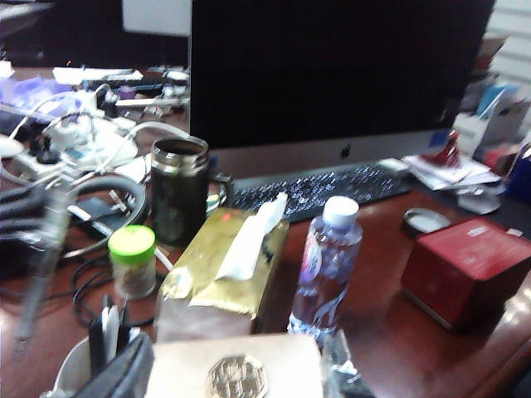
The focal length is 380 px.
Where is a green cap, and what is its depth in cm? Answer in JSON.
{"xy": [131, 244], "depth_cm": 44.3}
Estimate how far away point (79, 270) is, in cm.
49.9
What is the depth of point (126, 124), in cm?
90.7
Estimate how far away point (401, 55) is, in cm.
71.1
